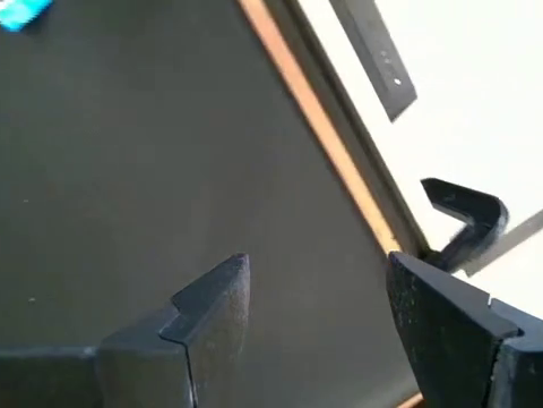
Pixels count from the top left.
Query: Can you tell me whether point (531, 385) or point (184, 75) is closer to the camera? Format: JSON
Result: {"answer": "point (531, 385)"}
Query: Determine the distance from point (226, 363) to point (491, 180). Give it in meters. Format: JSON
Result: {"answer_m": 1.439}
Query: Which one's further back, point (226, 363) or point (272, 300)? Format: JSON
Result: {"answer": "point (272, 300)"}
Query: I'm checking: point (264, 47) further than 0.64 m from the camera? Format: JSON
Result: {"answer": false}
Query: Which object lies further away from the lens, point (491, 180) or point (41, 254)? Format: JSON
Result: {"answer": "point (491, 180)"}
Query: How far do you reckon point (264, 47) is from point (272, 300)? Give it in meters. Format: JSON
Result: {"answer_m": 0.212}
